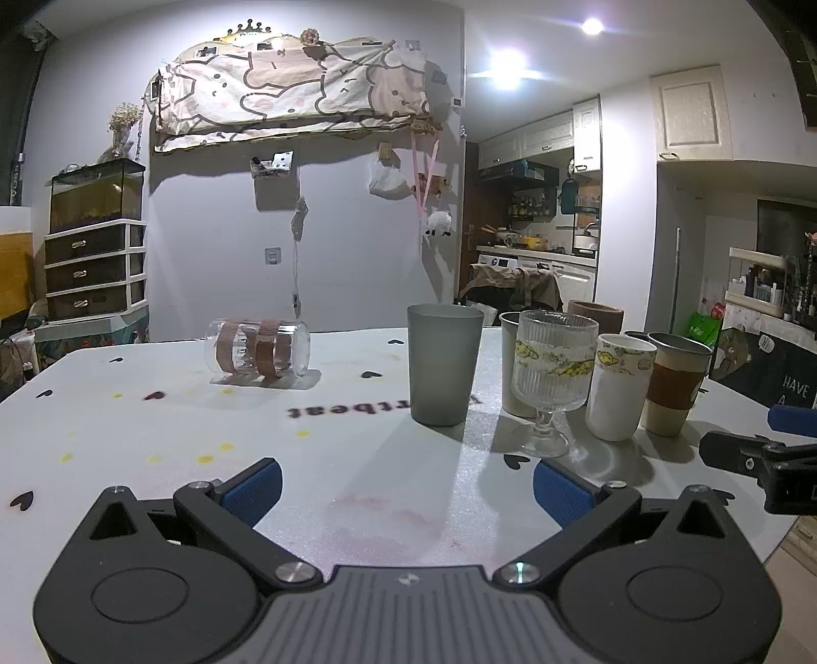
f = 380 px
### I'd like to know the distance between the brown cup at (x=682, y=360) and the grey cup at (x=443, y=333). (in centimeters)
~25.7 centimeters

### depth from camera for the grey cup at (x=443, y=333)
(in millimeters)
The grey cup at (x=443, y=333) sits about 347 millimeters away.

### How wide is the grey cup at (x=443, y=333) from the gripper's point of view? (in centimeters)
Something like 6.6 centimeters.

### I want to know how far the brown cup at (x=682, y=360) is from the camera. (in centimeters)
The depth is 32.4 centimeters.

